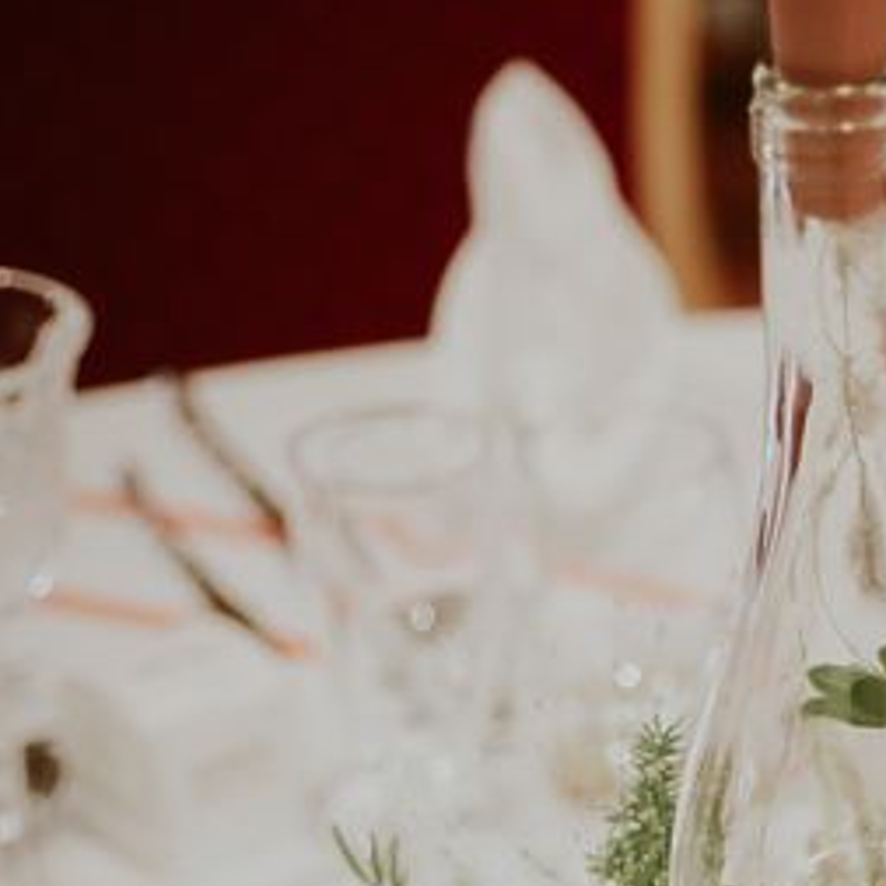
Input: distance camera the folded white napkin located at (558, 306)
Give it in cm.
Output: Its depth is about 156.2 centimeters.
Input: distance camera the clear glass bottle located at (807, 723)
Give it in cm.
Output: Its depth is about 93.6 centimeters.
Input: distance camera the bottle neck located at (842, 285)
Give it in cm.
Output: Its depth is about 88.7 centimeters.
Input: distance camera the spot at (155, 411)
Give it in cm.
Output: Its depth is about 165.6 centimeters.
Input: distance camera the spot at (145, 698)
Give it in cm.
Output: Its depth is about 135.2 centimeters.
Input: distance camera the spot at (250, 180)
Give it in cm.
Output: Its depth is about 211.9 centimeters.
